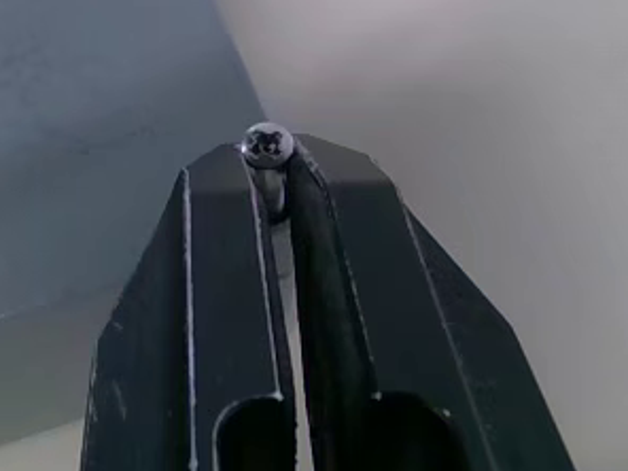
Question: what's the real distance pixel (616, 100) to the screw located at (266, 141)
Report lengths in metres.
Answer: 0.110 metres

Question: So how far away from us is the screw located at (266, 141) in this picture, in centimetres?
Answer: 10.8 centimetres

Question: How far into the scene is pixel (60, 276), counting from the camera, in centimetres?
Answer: 10.9 centimetres

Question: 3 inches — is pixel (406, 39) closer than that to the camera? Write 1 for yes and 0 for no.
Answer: 0

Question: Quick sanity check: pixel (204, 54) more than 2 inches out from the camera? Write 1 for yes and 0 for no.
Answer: 1

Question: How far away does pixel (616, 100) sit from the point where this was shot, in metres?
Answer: 0.190 metres

